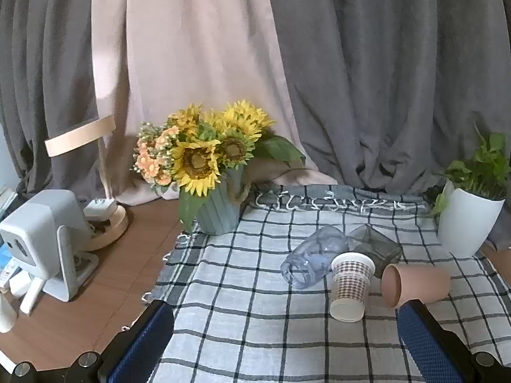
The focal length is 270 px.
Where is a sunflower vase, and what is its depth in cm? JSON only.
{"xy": [218, 211], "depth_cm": 54.5}
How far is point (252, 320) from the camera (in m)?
0.399
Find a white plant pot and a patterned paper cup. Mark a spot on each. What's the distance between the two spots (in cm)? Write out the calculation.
White plant pot: pixel (469, 220), depth ≈ 45.4 cm
Patterned paper cup: pixel (350, 286), depth ≈ 38.3 cm
Difference in the image plane ≈ 28.8 cm
Depth difference = 45.4 − 38.3 = 7.1 cm
Distance = √(difference in the image plane² + depth difference²) = √(28.8² + 7.1²) = 29.7 cm
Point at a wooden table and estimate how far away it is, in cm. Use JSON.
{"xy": [79, 323], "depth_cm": 36.3}
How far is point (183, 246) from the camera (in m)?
0.548
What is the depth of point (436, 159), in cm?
61.7
